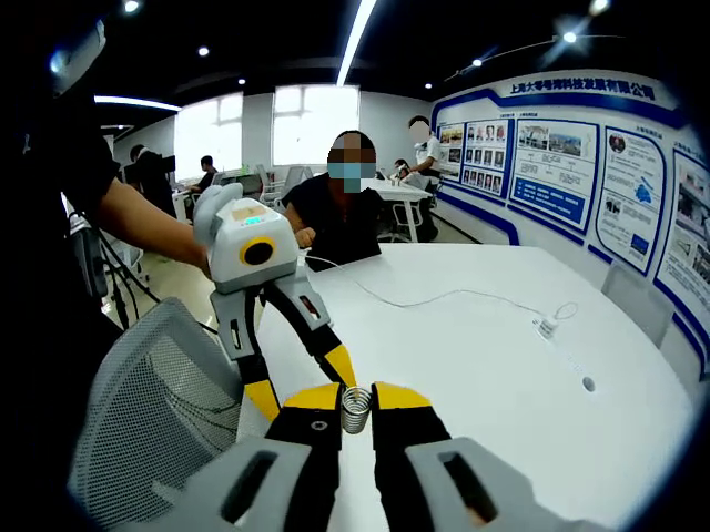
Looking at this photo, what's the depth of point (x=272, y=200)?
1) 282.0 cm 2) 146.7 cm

1) 282.0 cm

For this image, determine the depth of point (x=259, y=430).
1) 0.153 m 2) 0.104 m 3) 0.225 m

3) 0.225 m

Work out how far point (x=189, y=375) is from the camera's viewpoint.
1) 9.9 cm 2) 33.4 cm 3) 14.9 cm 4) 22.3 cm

4) 22.3 cm

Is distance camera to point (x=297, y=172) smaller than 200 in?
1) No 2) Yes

2) Yes

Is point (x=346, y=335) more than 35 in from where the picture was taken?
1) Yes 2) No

2) No

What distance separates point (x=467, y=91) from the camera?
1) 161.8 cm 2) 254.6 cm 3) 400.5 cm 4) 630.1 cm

2) 254.6 cm

